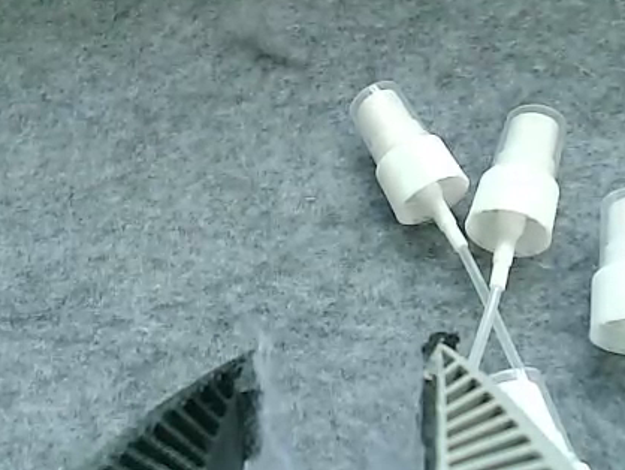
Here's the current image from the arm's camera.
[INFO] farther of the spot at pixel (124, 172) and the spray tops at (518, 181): The spot at pixel (124, 172).
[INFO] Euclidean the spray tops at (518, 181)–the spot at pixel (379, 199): 4.4 cm.
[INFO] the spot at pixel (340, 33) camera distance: 25.4 cm.
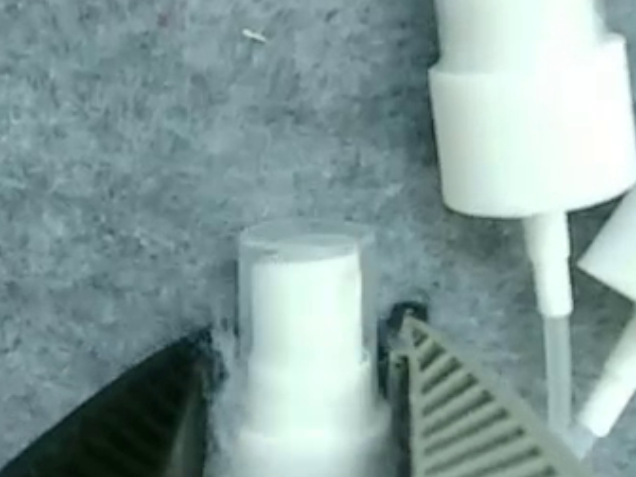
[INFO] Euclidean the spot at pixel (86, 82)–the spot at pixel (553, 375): 7.5 cm.
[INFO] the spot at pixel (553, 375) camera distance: 12.2 cm.
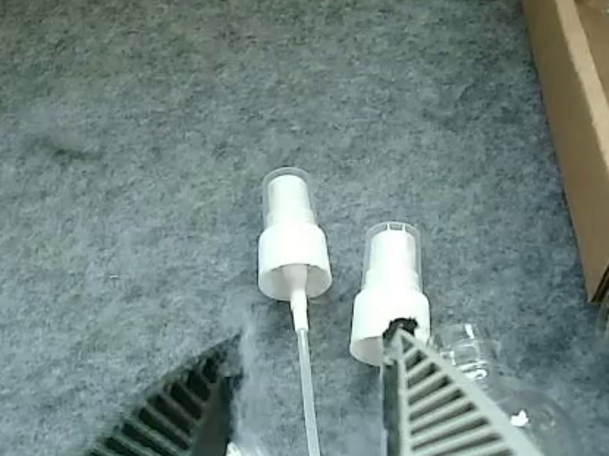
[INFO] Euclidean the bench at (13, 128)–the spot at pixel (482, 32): 19.4 cm.
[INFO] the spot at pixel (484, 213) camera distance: 22.1 cm.
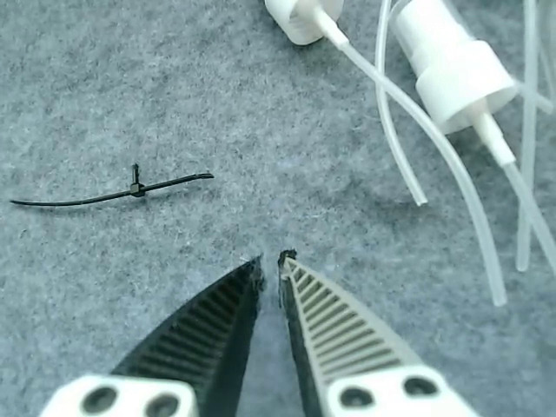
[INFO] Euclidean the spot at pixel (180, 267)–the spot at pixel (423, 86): 10.6 cm.
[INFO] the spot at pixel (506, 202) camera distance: 11.7 cm.
